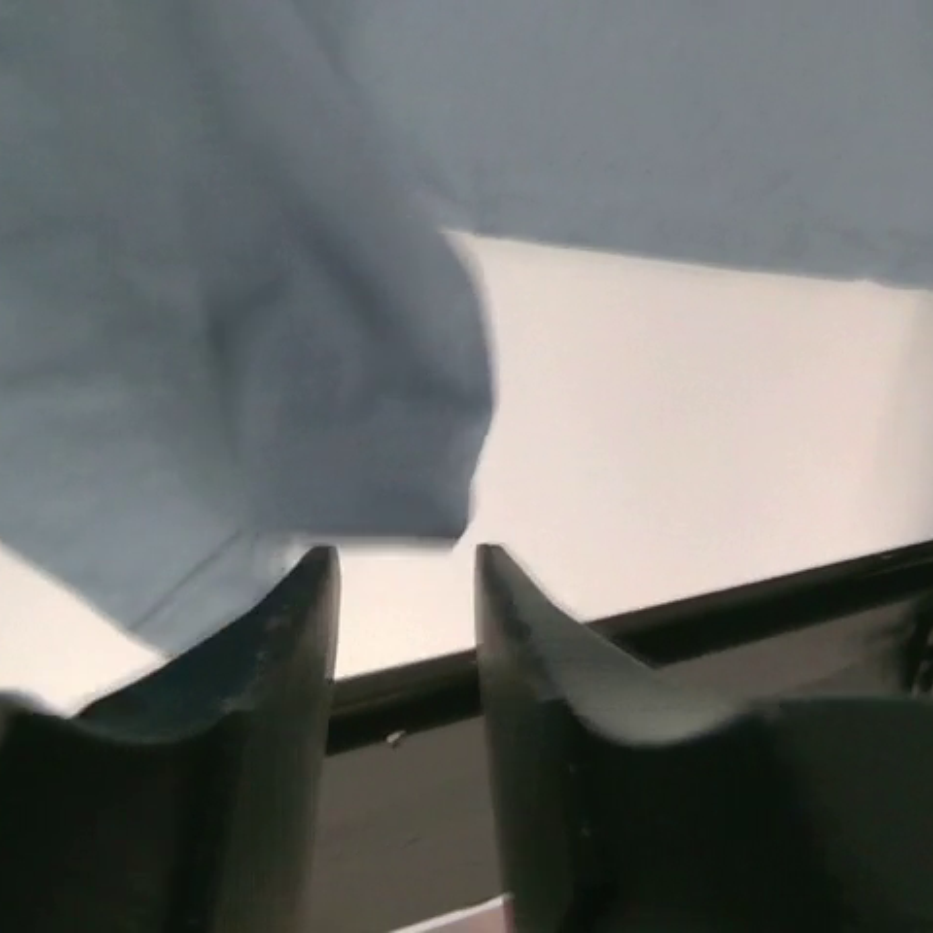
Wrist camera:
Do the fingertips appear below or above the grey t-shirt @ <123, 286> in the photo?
The fingertips appear below the grey t-shirt @ <123, 286> in the photo.
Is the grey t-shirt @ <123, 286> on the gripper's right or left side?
The grey t-shirt @ <123, 286>? left.
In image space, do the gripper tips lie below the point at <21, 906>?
No.
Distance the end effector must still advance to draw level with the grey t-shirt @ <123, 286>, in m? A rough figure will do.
The grey t-shirt @ <123, 286> is 0.10 m ahead.
